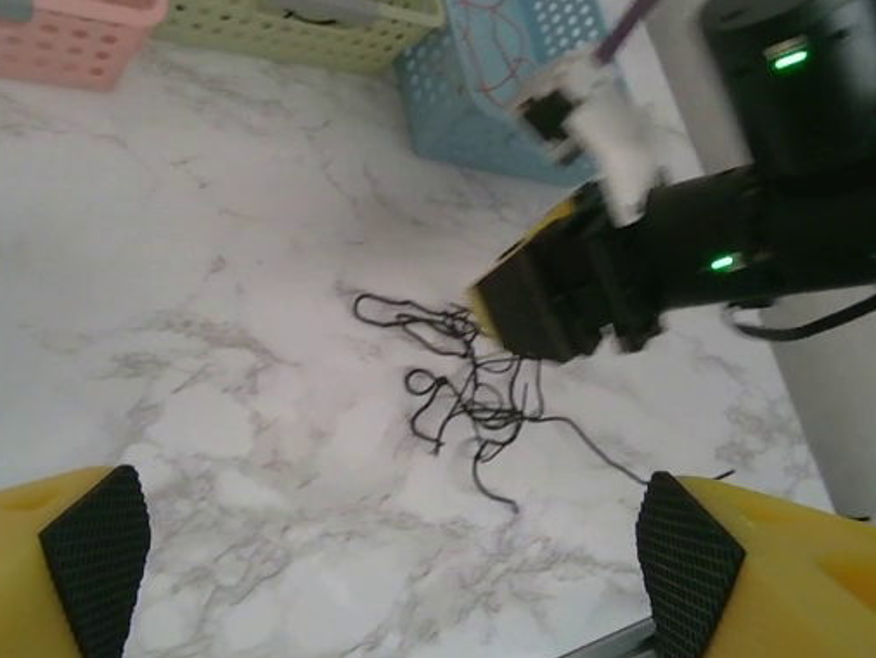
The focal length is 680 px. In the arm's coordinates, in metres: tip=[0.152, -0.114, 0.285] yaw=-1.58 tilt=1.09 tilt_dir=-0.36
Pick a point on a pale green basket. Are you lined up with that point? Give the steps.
Pale green basket: at (289, 9)
Spot straight below the gripper: (56, 595)
Error right in the picture ≈ 0.050 m
Error up in the picture ≈ 0.346 m
Picture right, in the arm's axes = (cos(yaw), sin(yaw)) = (cos(-1.58), sin(-1.58)) = (-0.009, -1.000)
Picture up, in the arm's axes = (-sin(yaw), cos(yaw)) = (1.000, -0.009)
Move = error right × picture right + error up × picture up = 0.050 × (-0.009, -1.000) + 0.346 × (1.000, -0.009) = (0.346, -0.053) m
New position = tip + move = (0.152, -0.114) + (0.346, -0.053) = (0.498, -0.167) m
Distance to move = √(0.346² + (-0.053)²) = 0.350 m
Lined up (within 0.02 m)? 0.350 ≥ 0.02, so no
